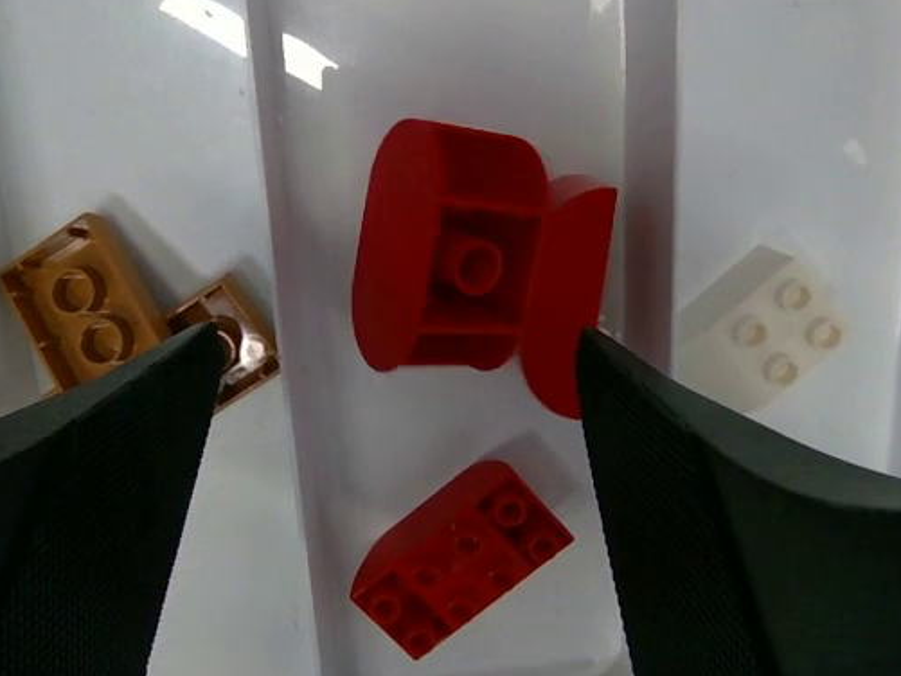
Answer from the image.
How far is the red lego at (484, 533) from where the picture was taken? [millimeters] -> 207 millimeters
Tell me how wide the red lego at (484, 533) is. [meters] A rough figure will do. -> 0.03 meters
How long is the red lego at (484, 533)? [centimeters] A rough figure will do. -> 6 centimeters
